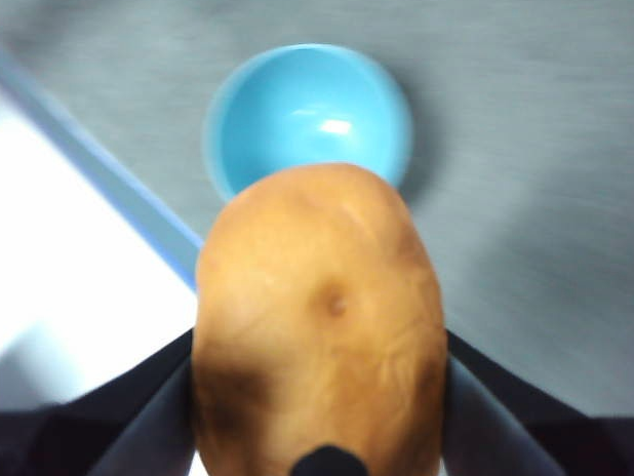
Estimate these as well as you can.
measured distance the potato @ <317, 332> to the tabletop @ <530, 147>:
275 millimetres
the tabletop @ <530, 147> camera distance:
307 millimetres
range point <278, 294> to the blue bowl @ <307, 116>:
263 millimetres
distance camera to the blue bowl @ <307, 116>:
330 millimetres
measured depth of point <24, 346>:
361 millimetres
